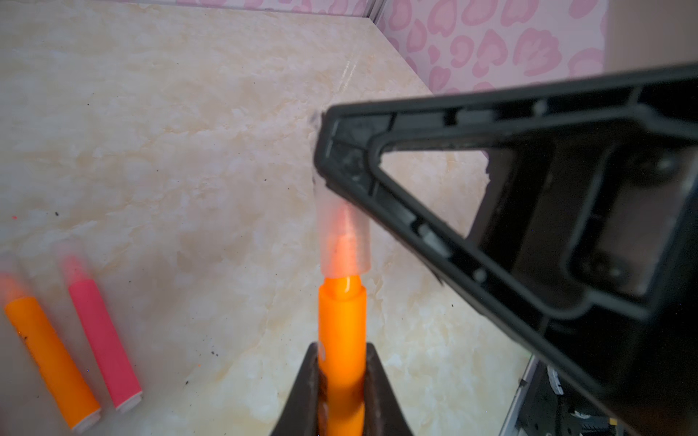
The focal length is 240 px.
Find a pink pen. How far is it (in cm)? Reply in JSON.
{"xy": [100, 332], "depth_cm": 18.4}
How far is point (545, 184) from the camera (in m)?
0.065
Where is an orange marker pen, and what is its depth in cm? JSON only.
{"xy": [71, 392], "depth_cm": 16.4}
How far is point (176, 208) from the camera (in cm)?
25.2
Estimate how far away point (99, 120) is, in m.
0.261
